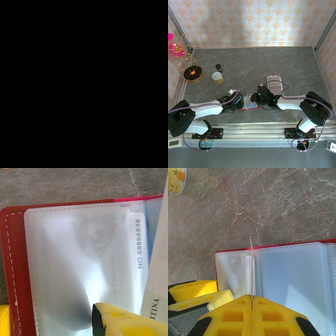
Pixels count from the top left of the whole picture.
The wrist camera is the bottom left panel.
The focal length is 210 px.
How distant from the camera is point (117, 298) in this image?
0.343ft

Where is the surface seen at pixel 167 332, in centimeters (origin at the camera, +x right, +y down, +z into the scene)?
(2.6, 2.5, 7.1)

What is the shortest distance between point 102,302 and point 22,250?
45 millimetres

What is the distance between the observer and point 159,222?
104 millimetres

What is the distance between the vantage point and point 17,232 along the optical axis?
0.276 ft

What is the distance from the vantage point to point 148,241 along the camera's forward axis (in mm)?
111

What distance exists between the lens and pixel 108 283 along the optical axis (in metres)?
0.10

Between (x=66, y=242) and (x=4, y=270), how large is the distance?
29mm

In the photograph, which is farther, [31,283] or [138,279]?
[138,279]

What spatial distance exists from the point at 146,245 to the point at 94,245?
0.03 m

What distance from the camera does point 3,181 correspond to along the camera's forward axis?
89 millimetres

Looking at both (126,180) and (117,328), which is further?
(126,180)

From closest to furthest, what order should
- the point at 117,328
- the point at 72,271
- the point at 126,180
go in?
1. the point at 117,328
2. the point at 72,271
3. the point at 126,180

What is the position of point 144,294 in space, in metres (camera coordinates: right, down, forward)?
(0.029, 0.020, 0.107)

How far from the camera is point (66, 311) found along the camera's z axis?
3.69 inches

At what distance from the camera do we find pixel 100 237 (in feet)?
0.32

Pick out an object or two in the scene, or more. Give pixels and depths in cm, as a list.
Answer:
- red card holder [8,269]: 8.5 cm

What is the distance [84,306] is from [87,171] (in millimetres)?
66
